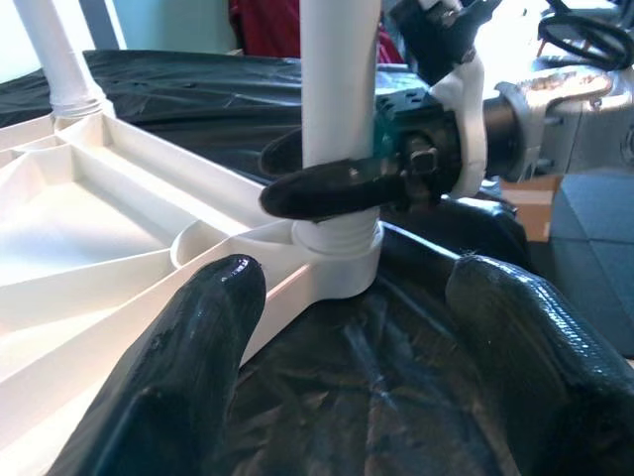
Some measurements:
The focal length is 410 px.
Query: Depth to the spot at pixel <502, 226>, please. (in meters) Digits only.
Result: 0.260
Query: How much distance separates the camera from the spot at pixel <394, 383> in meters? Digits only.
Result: 0.179
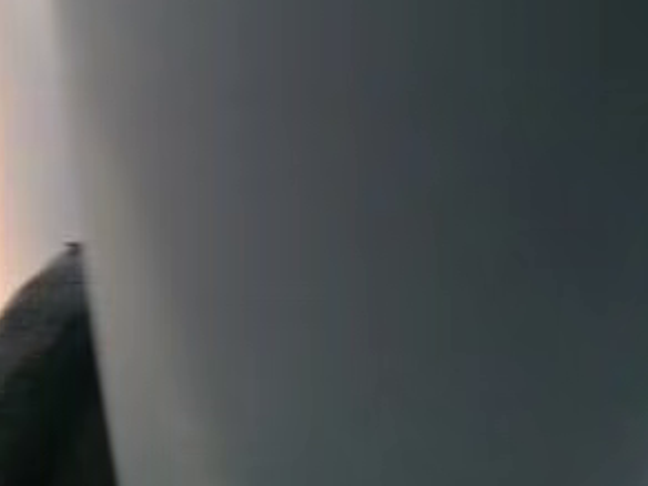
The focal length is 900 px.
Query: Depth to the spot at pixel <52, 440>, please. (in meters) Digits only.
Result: 0.064
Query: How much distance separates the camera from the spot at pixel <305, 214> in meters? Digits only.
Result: 0.057
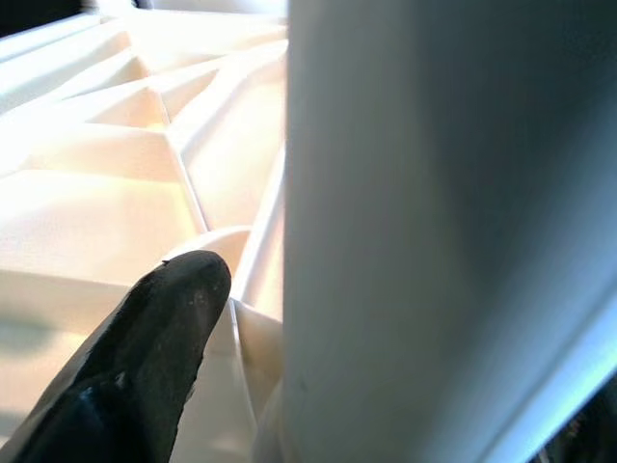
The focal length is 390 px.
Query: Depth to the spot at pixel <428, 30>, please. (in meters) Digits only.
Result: 0.082
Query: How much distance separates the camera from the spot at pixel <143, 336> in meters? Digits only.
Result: 0.063
